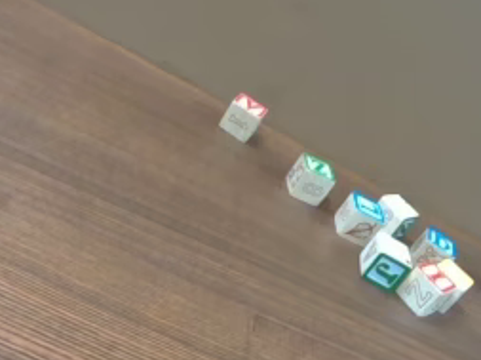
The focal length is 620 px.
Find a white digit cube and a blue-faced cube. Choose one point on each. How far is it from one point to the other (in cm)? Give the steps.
White digit cube: at (310, 174), depth ≈ 53.7 cm
Blue-faced cube: at (383, 256), depth ≈ 48.7 cm
Gap across the image ≈ 8.3 cm
Depth gap = 53.7 - 48.7 = 5.0 cm
Total distance = √(gap across the image² + depth gap²) = √(8.3² + 5.0²) = 9.7 cm
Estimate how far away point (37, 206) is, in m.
0.363
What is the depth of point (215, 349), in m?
0.347
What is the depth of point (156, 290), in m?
0.361
